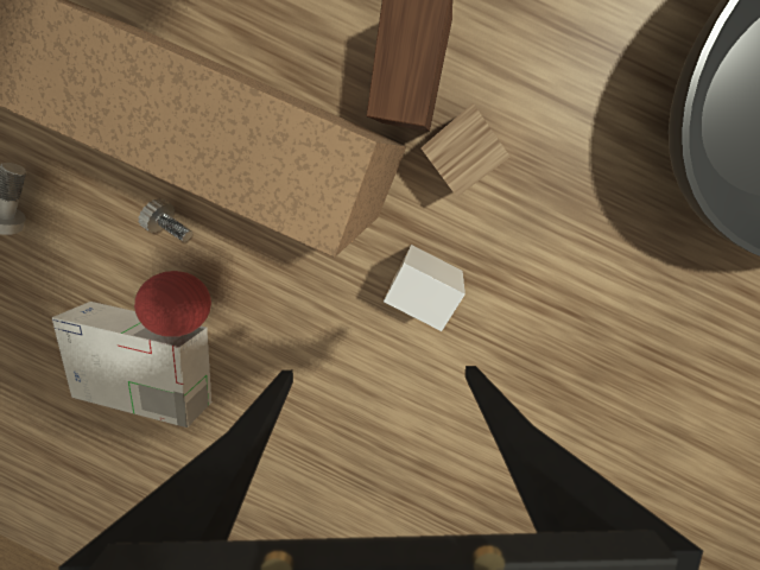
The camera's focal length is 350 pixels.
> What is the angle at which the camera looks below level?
67 deg
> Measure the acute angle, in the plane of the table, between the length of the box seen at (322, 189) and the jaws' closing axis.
23 deg
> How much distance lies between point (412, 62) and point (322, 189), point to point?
9.1cm
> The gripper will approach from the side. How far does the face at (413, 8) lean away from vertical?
90 deg
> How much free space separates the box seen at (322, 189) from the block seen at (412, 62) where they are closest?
0.7cm
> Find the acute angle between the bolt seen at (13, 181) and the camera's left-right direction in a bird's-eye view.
51 deg
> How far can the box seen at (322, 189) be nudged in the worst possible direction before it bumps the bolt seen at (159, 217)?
5.6cm
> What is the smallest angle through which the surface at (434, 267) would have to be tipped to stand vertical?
0 deg
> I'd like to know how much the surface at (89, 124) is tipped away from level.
0 deg
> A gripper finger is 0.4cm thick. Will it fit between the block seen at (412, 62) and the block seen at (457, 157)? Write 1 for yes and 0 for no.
1
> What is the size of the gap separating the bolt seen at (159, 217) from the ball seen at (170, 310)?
2.6cm
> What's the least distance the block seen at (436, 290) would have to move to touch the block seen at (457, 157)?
5.0cm
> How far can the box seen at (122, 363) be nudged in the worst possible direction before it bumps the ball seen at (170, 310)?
0.8cm
